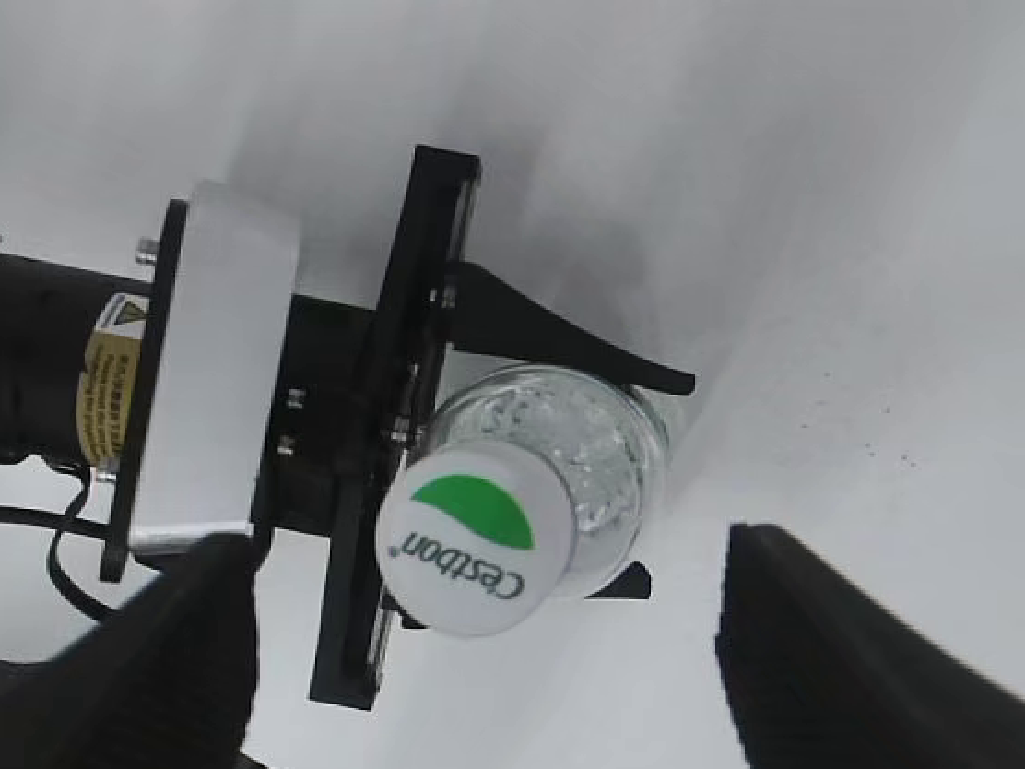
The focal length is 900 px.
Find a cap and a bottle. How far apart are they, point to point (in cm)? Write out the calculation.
Cap: pixel (478, 526), depth ≈ 14.6 cm
Bottle: pixel (530, 493), depth ≈ 14.7 cm
Gap in the image plane ≈ 1.0 cm
Depth gap = 14.7 - 14.6 = 0.1 cm
Straight-line distance = √(gap in the image plane² + depth gap²) = √(1.0² + 0.1²) = 1.0 cm
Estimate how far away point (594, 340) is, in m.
0.246
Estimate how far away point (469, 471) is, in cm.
14.7
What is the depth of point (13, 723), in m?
0.076
